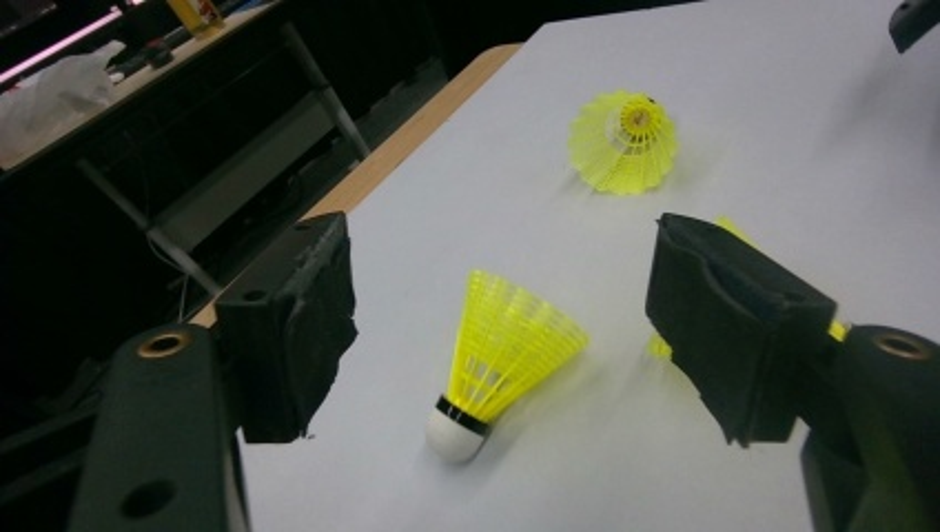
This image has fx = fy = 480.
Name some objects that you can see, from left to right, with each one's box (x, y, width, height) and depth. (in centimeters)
white plastic bag: [0, 42, 124, 126], 92.1 cm
yellow badminton shuttlecock: [426, 270, 162, 191], 20.1 cm
yellow badminton shuttlecock: [568, 91, 110, 104], 32.0 cm

